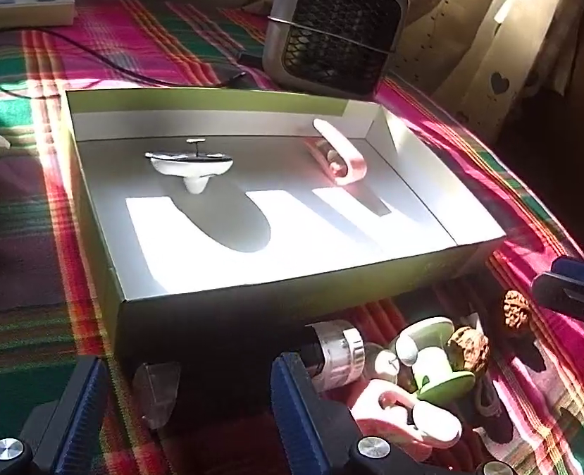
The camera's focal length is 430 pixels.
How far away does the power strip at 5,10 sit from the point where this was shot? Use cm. 30.7 centimetres
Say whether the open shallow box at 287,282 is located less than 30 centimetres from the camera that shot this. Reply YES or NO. YES
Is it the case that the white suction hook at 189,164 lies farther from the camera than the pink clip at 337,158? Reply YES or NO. NO
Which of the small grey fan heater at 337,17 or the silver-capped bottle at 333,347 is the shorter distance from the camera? the silver-capped bottle
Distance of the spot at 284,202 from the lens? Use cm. 25.2 centimetres
